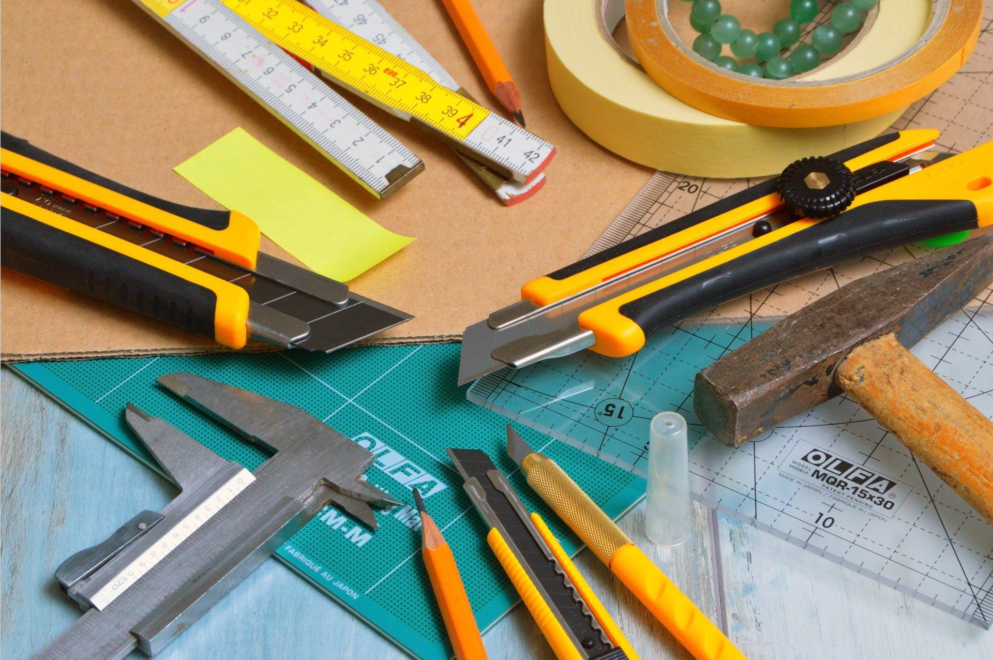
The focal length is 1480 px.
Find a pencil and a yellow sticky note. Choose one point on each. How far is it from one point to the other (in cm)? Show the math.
Pencil: pixel (450, 589), depth ≈ 34.6 cm
Yellow sticky note: pixel (290, 207), depth ≈ 43.8 cm
Difference across the image ≈ 10.9 cm
Depth difference = 43.8 - 34.6 = 9.2 cm
Straight-line distance = √(difference across the image² + depth difference²) = √(10.9² + 9.2²) = 14.3 cm
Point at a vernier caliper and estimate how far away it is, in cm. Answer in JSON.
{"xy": [208, 518], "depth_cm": 36.2}
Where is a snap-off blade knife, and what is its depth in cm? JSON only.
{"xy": [540, 568], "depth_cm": 34.6}
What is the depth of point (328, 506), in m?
0.375
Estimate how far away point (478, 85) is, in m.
0.474
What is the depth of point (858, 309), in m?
0.365
